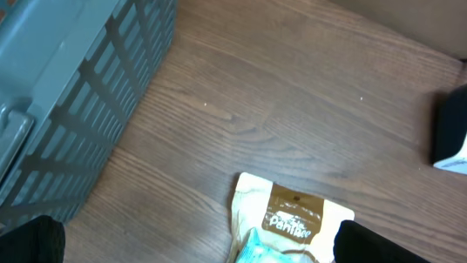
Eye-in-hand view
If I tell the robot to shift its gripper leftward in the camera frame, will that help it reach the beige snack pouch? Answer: no
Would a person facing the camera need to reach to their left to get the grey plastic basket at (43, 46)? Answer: no
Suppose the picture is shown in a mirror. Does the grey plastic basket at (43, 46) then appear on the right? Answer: yes
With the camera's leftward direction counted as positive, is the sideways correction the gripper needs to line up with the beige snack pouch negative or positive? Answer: negative
